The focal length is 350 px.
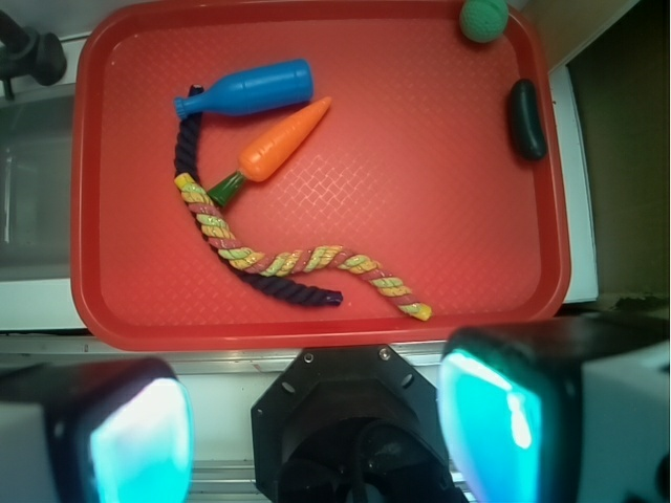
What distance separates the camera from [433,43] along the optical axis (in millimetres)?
293

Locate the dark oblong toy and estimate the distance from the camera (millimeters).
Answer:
[526,119], 273 millimeters

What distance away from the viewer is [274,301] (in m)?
0.276

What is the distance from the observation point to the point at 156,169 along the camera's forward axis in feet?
0.926

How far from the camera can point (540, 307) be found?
27.0 centimetres

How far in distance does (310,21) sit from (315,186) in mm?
148

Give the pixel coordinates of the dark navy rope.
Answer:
[190, 148]

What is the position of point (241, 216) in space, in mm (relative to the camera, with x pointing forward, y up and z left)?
(280, 32, 62)

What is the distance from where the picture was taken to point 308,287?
0.272m

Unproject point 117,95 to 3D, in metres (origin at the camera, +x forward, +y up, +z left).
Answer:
(0.286, 0.139, 0.173)

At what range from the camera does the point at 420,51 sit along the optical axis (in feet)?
0.959

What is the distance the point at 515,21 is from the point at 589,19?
0.220 ft

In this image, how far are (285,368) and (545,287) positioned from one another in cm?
22.3

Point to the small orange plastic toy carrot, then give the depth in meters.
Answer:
(280, 144), 0.268 meters

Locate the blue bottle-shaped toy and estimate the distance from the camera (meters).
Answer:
[252,88], 0.262 meters

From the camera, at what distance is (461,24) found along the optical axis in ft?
0.929

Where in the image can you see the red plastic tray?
(440, 262)

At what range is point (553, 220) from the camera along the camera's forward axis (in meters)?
0.275

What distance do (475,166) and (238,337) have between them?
23.9 centimetres

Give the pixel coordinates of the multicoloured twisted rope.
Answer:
(304, 260)
